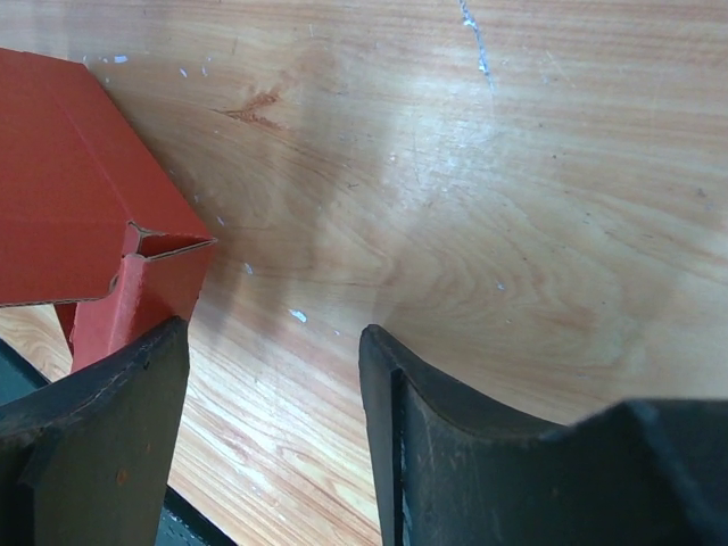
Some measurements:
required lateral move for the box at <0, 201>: left
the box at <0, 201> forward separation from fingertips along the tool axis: 9 mm
